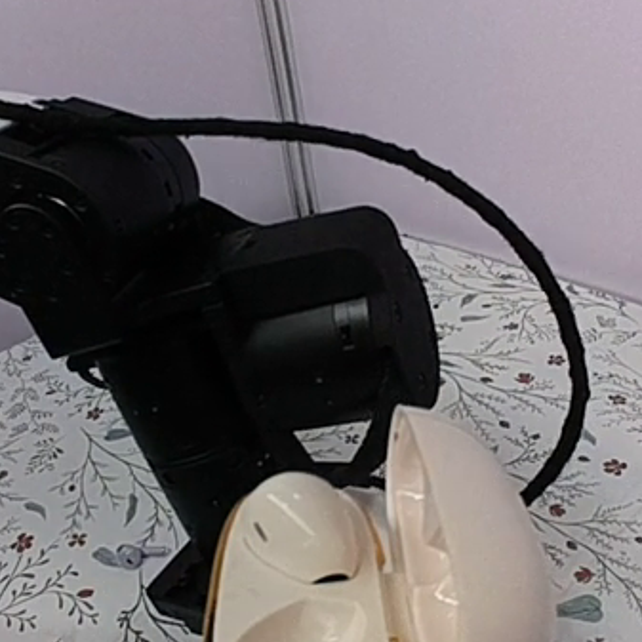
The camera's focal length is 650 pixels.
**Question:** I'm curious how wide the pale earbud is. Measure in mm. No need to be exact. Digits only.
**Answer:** 15

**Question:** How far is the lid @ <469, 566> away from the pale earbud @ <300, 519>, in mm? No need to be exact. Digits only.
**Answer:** 25

